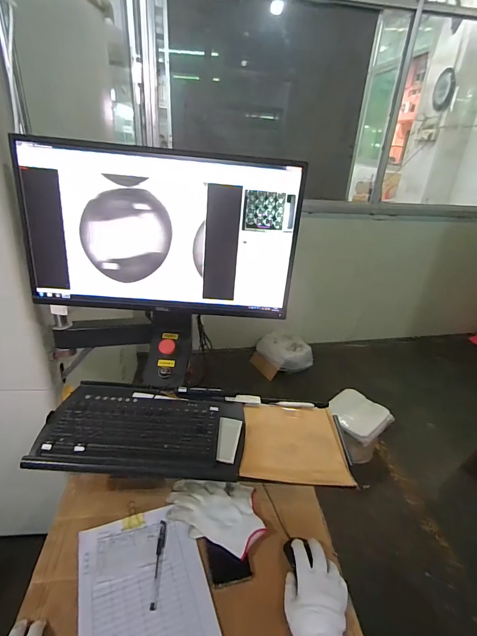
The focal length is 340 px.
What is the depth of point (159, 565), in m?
0.634
